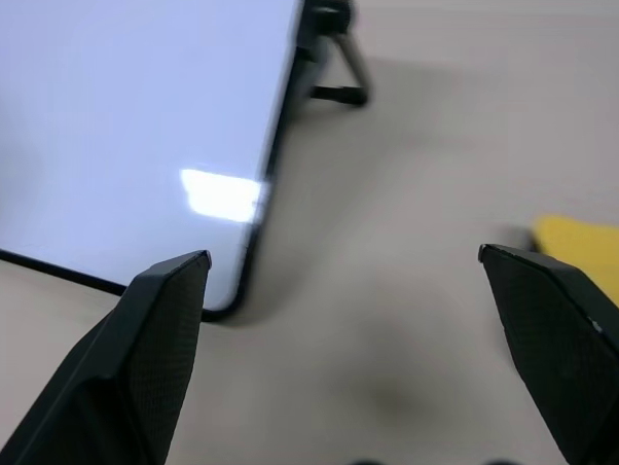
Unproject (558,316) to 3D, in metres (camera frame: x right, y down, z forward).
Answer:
(0.045, 0.015, 0.074)

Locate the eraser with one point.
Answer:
(588, 252)

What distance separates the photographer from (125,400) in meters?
0.061

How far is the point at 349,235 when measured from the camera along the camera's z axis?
180mm

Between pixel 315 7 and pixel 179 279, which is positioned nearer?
pixel 179 279

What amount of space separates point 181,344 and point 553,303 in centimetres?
7.3

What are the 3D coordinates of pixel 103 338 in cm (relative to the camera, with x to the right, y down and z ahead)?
(-3.3, 1.7, 6.4)

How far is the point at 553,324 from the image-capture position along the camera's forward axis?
7.5 centimetres

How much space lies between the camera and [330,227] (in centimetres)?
18.4

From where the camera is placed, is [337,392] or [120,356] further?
[337,392]

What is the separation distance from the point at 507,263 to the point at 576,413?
34 millimetres

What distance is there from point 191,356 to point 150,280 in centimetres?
2.4

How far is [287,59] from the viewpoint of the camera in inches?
6.16

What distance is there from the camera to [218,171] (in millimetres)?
157

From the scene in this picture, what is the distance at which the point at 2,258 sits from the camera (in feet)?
0.575

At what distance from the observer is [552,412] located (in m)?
0.076

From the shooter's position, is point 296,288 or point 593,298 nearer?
point 593,298

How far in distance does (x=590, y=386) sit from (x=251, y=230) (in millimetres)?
110
